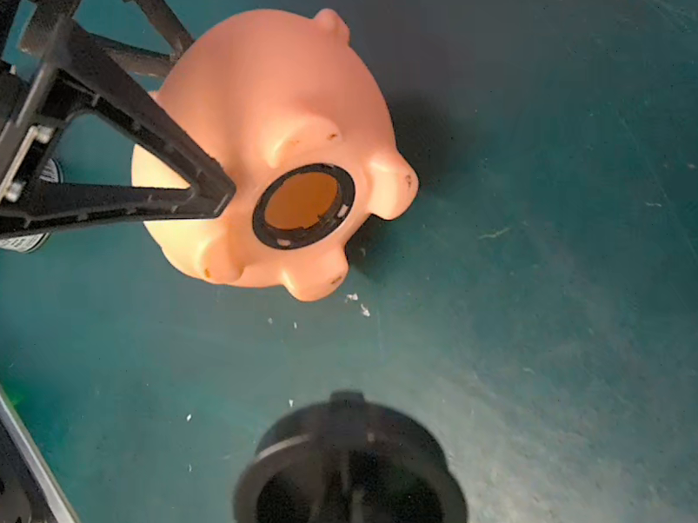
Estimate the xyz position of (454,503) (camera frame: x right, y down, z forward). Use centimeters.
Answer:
(1.6, 3.4, 9.5)

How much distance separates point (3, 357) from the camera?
17.84 inches

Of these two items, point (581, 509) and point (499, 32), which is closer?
point (581, 509)

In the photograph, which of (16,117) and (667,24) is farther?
(667,24)

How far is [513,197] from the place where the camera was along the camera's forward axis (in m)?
0.253

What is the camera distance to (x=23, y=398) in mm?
429

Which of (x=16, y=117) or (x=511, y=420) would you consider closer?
(x=16, y=117)

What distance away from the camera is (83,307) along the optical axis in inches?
16.10

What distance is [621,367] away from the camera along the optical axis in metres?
0.222

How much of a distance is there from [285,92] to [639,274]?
147mm

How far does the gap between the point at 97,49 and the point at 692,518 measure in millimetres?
237

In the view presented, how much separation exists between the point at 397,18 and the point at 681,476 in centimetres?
22.5

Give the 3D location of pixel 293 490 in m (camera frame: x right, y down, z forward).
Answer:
(-0.009, 0.034, 0.098)

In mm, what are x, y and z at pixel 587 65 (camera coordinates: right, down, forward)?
(101, -78, 244)

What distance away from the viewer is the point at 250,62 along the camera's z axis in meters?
0.216

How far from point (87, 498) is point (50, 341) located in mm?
110

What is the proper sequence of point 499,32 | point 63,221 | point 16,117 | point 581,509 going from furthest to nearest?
point 499,32
point 581,509
point 63,221
point 16,117

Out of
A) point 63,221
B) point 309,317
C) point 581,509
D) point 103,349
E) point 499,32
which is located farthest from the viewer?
point 103,349

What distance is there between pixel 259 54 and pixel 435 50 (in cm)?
10.5

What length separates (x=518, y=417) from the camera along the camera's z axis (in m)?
0.240

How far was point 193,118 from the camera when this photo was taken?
21.7 cm

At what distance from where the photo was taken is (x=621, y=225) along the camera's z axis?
0.229 m

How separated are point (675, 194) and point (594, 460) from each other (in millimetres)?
96
